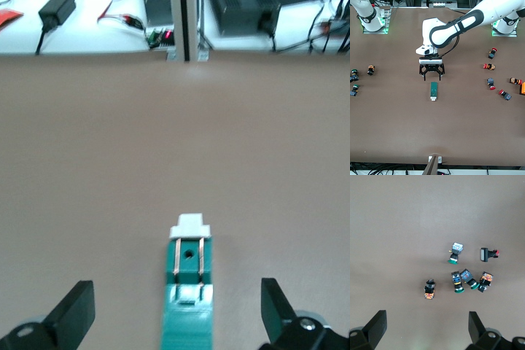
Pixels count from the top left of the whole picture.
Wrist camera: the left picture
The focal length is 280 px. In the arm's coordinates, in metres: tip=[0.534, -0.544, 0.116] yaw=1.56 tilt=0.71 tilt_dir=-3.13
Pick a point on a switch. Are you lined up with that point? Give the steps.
Switch: at (188, 291)
Spot straight below the gripper: (188, 314)
Error right in the image ≈ 0.001 m
Error up in the image ≈ 0.019 m
Image right, in the arm's axes = (cos(yaw), sin(yaw)) = (cos(1.56), sin(1.56)) = (0.011, 1.000)
Image up, in the arm's axes = (-sin(yaw), cos(yaw)) = (-1.000, 0.011)
Move = error right × image right + error up × image up = 0.001 × (0.011, 1.000) + 0.019 × (-1.000, 0.011) = (-0.019, 0.001) m
Target = tip + move = (0.534, -0.544) + (-0.019, 0.001) = (0.515, -0.543) m
Distance to move = √((-0.019)² + 0.001²) = 0.019 m
Lined up (within 0.02 m)? 0.019 < 0.02, so yes
